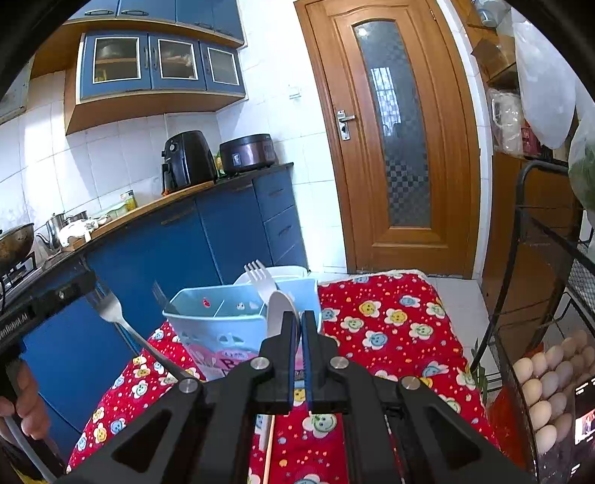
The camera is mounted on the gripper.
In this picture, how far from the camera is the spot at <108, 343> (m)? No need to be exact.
0.47 metres.
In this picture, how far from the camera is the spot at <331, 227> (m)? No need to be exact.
1.51 metres.
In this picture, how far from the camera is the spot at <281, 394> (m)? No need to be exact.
0.06 metres.
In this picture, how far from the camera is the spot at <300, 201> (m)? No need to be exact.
1.53 metres.
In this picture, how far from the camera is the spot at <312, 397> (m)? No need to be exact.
0.06 metres.
